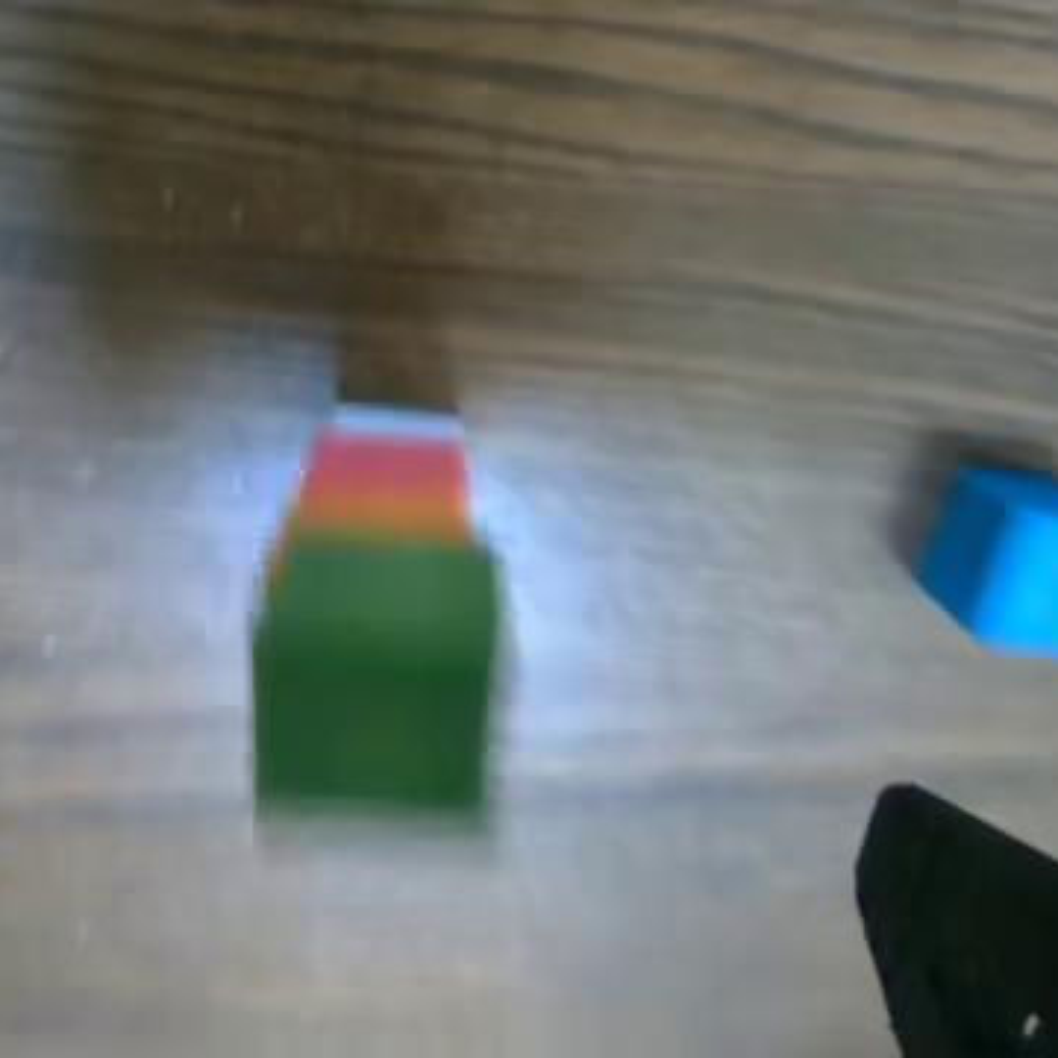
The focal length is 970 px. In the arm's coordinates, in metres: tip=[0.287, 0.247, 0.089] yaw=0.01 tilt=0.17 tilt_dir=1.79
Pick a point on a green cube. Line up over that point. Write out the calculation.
Green cube: pixel (371, 674)
Spot straight below the gripper: (396, 782)
Error right in the picture ≈ -0.003 m
Error up in the picture ≈ 0.014 m
Picture right, in the arm's axes = (cos(yaw), sin(yaw)) = (cos(0.01), sin(0.01)) = (1.000, 0.010)
Picture up, in the arm's axes = (-sin(yaw), cos(yaw)) = (-0.010, 1.000)
Move = error right × picture right + error up × picture up = -0.003 × (1.000, 0.010) + 0.014 × (-0.010, 1.000) = (-0.003, 0.014) m
New position = tip + move = (0.287, 0.247) + (-0.003, 0.014) = (0.284, 0.261) m
Length of the move = √((-0.003)² + 0.014²) = 0.014 m
Lined up before moving (within 0.02 m)? 0.014 < 0.02, so yes
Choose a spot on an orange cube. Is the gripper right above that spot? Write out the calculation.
Orange cube: pixel (389, 512)
Spot straight below the gripper: (396, 782)
Error right in the picture ≈ -0.003 m
Error up in the picture ≈ 0.022 m
Picture right, in the arm's axes = (cos(yaw), sin(yaw)) = (cos(0.01), sin(0.01)) = (1.000, 0.010)
Picture up, in the arm's axes = (-sin(yaw), cos(yaw)) = (-0.010, 1.000)
Move = error right × picture right + error up × picture up = -0.003 × (1.000, 0.010) + 0.022 × (-0.010, 1.000) = (-0.003, 0.022) m
New position = tip + move = (0.287, 0.247) + (-0.003, 0.022) = (0.284, 0.269) m
Length of the move = √((-0.003)² + 0.022²) = 0.022 m
Lined up (within 0.02 m)? 0.022 ≥ 0.02, so no
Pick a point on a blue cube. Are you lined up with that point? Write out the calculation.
Blue cube: pixel (1041, 559)
Spot straight below the gripper: (396, 782)
Error right in the picture ≈ 0.113 m
Error up in the picture ≈ 0.005 m
Picture right, in the arm's axes = (cos(yaw), sin(yaw)) = (cos(0.01), sin(0.01)) = (1.000, 0.010)
Picture up, in the arm's axes = (-sin(yaw), cos(yaw)) = (-0.010, 1.000)
Move = error right × picture right + error up × picture up = 0.113 × (1.000, 0.010) + 0.005 × (-0.010, 1.000) = (0.113, 0.006) m
New position = tip + move = (0.287, 0.247) + (0.113, 0.006) = (0.400, 0.253) m
Length of the move = √(0.113² + 0.006²) = 0.113 m
Lined up (within 0.02 m)? 0.113 ≥ 0.02, so no
